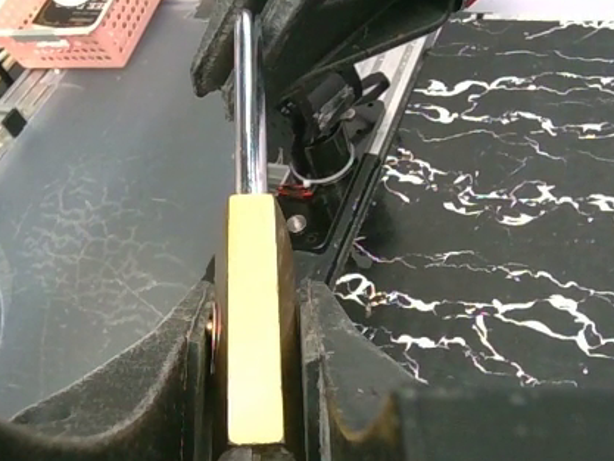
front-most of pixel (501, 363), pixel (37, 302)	pixel (501, 363)
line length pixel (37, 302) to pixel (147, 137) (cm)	23.3
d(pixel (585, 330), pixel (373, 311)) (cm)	16.4
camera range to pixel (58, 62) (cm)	89.5
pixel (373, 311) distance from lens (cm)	54.1
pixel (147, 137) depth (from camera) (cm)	76.3
